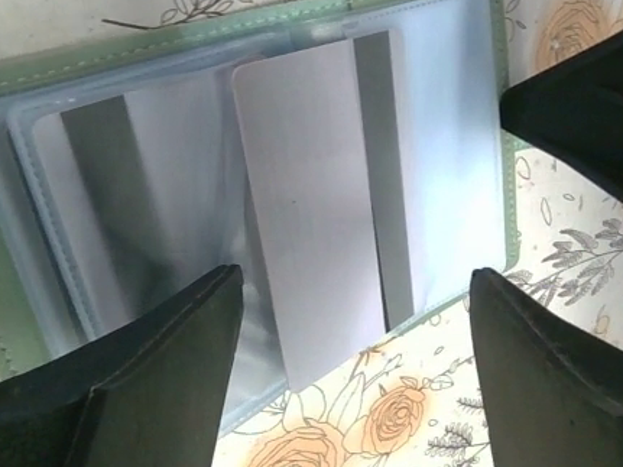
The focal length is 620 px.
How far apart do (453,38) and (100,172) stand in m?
0.105

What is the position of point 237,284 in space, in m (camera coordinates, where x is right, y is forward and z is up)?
(-0.017, 0.150, -0.012)

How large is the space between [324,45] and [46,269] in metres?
0.083

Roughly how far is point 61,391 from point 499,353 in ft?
0.250

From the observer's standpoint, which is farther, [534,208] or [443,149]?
[534,208]

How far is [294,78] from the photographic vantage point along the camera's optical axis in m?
0.154

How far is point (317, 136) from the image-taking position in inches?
6.39

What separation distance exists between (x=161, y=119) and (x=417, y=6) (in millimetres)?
78

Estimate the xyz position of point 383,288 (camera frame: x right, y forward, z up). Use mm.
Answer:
(23, 193, -17)

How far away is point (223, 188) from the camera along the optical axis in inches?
6.05

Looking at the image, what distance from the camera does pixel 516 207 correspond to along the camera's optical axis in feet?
0.717

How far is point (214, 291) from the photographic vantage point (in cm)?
12.9

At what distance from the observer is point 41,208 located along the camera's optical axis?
13.4 centimetres

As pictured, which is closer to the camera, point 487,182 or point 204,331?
point 204,331

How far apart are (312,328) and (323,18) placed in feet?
0.283

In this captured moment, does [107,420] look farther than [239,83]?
No

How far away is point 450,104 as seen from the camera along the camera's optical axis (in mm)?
184

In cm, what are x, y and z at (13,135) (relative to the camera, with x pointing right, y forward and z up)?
(-5.8, 12.7, 2.0)

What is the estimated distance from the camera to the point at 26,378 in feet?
0.291

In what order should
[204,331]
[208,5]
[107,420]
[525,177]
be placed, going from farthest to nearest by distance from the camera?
1. [525,177]
2. [208,5]
3. [204,331]
4. [107,420]

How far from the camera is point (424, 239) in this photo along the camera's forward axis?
195 millimetres

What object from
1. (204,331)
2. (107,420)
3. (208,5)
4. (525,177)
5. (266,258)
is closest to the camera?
(107,420)

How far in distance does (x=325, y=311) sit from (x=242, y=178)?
0.165 ft
